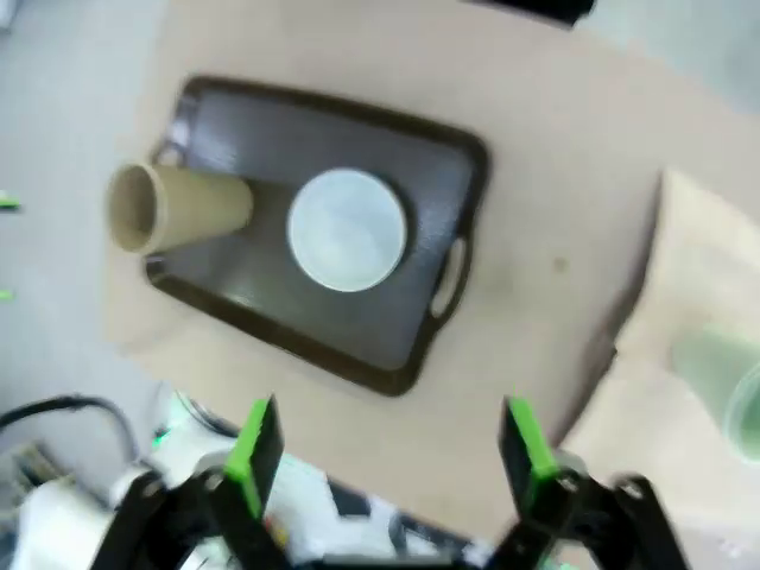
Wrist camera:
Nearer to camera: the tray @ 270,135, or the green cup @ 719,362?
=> green cup
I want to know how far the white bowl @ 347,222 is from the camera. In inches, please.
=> 16.9
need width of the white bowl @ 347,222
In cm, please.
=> 12.0
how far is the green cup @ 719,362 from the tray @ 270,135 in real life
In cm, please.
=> 51.0
